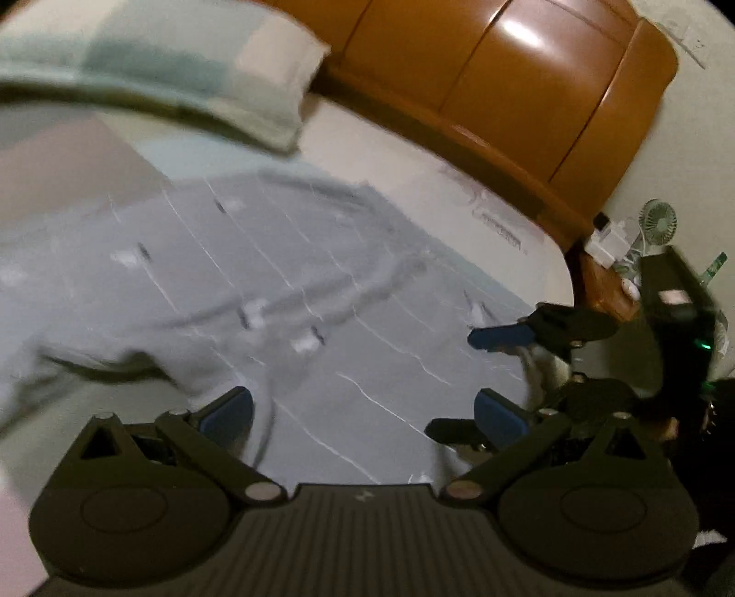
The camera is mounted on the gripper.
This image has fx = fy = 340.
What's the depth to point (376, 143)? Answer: 21.7 in, roughly.
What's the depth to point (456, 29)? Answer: 19.8 in, roughly.
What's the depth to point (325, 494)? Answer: 2.3 in, roughly.
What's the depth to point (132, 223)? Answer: 8.6 in, roughly.
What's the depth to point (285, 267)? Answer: 9.9 in, roughly.
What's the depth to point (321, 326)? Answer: 8.9 in, roughly.
